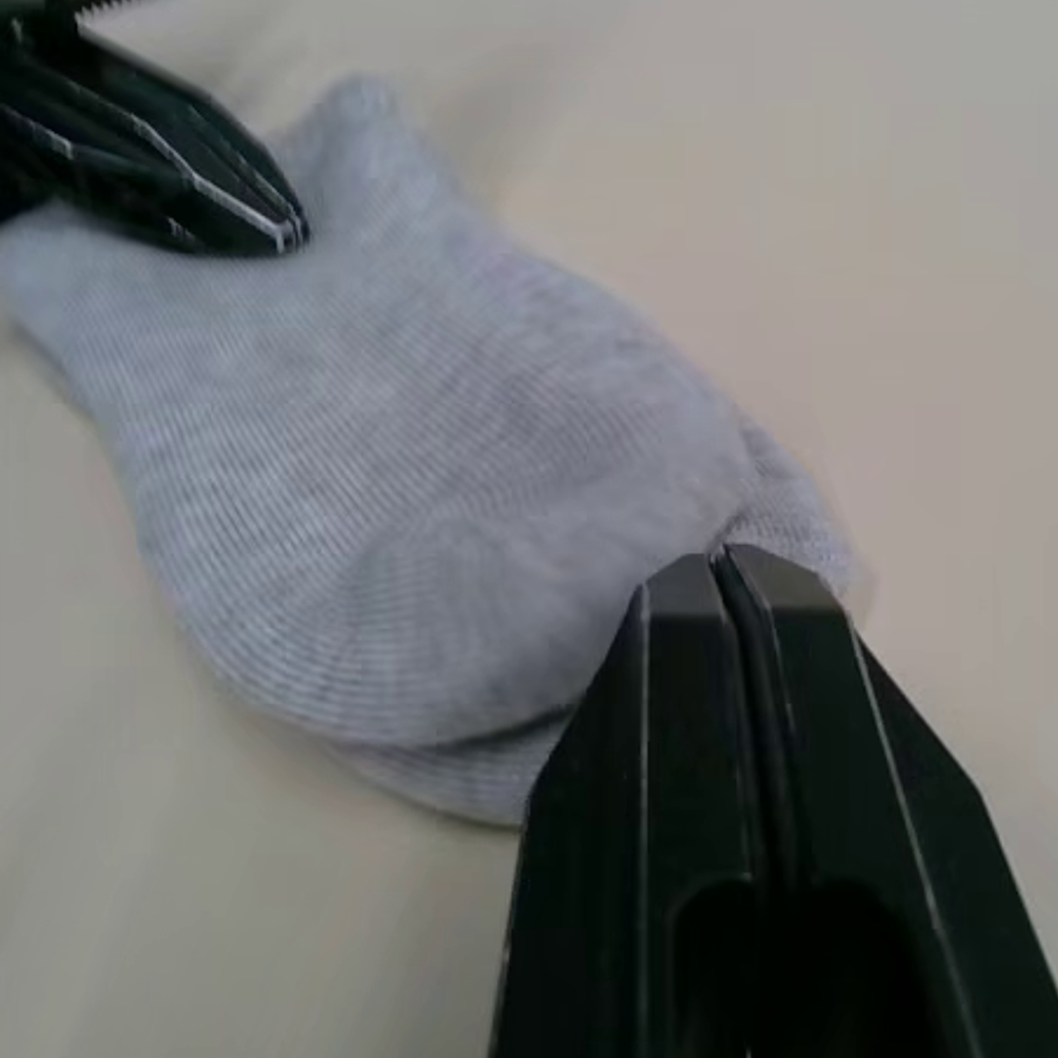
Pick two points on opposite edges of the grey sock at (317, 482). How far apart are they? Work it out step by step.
Actual span ≈ 7.4 cm
Edges: (167, 592), (590, 285)
Apparent span = √((590 − 167)² + (592 − 285)²) = 523 px
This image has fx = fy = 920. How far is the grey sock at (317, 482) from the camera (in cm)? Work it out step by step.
Depth = focal length × actual span ÷ apparent span = 920 × 7.4 ÷ 523 = 13.0 cm
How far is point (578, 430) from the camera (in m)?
0.119
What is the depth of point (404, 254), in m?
0.159
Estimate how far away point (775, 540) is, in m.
0.107
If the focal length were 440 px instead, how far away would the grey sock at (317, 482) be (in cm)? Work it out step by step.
Depth = focal length × actual span ÷ apparent span = 440 × 7.4 ÷ 523 = 6.2 cm
